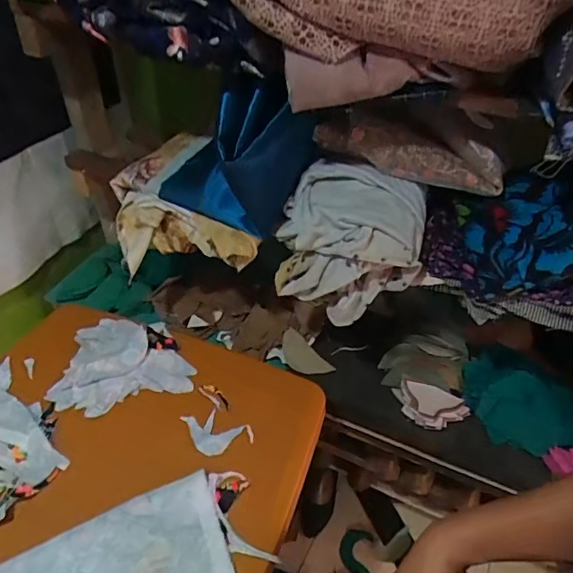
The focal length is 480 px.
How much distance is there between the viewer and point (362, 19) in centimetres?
48.2

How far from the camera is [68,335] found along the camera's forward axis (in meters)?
0.760

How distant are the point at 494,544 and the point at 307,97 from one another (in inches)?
17.99

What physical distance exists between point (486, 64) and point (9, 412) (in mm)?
709

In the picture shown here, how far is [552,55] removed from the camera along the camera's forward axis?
47.8 cm

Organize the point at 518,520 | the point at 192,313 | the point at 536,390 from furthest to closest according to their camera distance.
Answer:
the point at 192,313
the point at 536,390
the point at 518,520

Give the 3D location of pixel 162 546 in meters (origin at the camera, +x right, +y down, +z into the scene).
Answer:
(-0.130, 0.273, 0.509)

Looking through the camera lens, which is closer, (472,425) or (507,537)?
(507,537)

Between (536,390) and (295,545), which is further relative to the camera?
(295,545)

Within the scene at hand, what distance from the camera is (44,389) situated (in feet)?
2.254

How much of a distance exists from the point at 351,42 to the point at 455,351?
1.680ft

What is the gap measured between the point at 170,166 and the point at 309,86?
292 millimetres

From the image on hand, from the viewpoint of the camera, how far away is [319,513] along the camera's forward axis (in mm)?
1241

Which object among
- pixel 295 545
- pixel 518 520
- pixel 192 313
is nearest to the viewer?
pixel 518 520

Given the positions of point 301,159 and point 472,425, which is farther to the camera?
point 472,425

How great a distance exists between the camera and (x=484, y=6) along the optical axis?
43.6 centimetres

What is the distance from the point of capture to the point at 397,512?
3.998 ft

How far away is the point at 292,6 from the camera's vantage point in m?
0.493

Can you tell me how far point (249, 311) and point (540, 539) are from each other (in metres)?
0.647

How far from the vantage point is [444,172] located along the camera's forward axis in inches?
24.53

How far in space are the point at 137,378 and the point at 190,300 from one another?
262 millimetres

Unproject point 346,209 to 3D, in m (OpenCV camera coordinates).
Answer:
(0.075, -0.096, 0.606)

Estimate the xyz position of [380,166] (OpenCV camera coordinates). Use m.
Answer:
(0.124, -0.158, 0.640)
